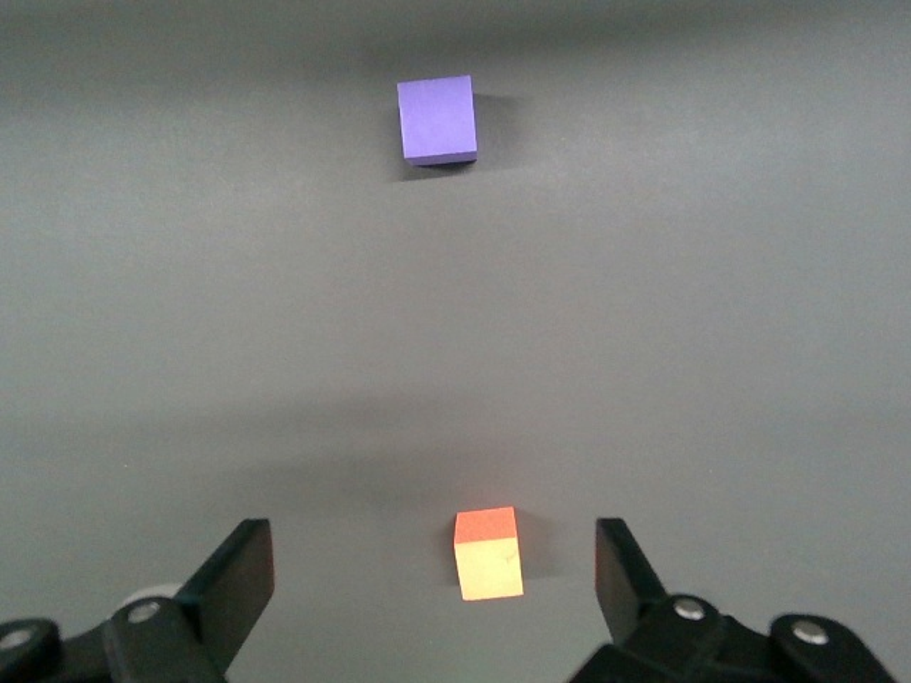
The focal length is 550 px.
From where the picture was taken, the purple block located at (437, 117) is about 447 mm away.
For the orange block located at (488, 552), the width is 65 mm.
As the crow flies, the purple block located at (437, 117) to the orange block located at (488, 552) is 399 mm.
